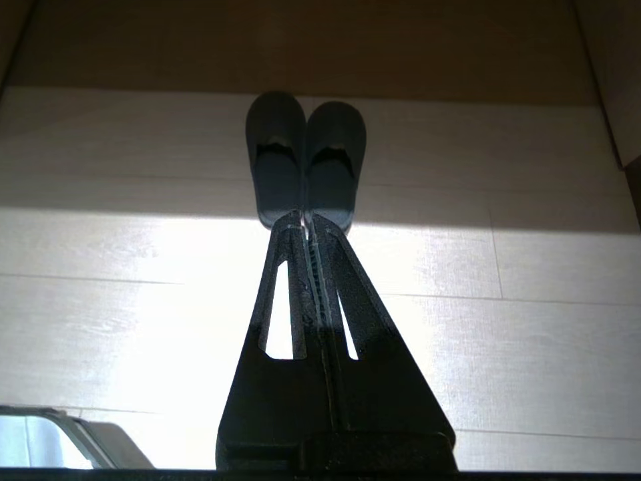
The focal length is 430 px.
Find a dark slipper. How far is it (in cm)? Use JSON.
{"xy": [275, 125], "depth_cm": 75.1}
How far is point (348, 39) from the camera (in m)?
0.879
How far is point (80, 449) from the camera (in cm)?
38.8
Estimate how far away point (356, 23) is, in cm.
89.5
